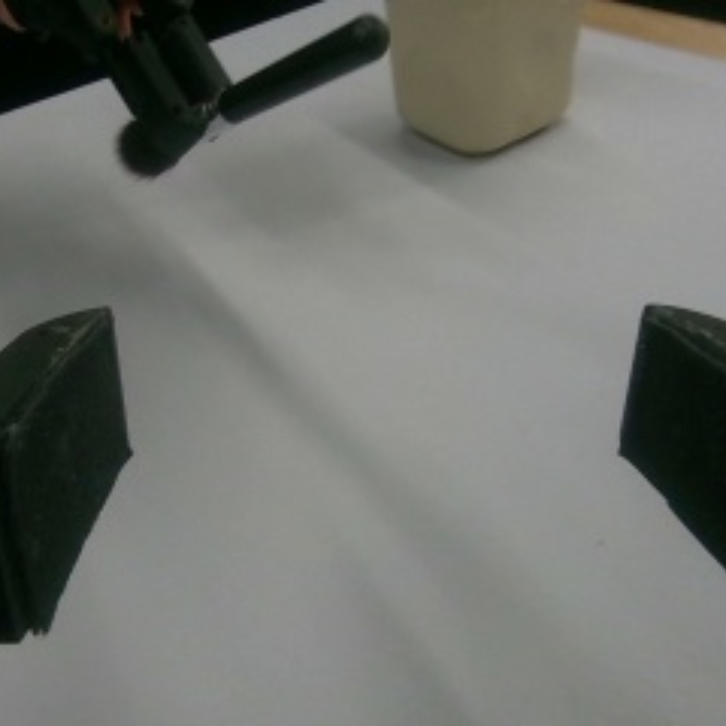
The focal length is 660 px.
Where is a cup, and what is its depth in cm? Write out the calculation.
Location: (476, 71)
Endpoints: (394, 78), (570, 78)
Size in pixels = 570 - 394 = 176 px
Physical size ≈ 9.4 cm
Depth = focal length × physical size / size in pixels = 660 × 9.4 / 176 = 35.2 cm
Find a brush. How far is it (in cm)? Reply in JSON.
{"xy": [294, 71], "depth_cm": 18.9}
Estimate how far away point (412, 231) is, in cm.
32.3
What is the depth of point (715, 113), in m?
0.36
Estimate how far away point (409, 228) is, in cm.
32.6
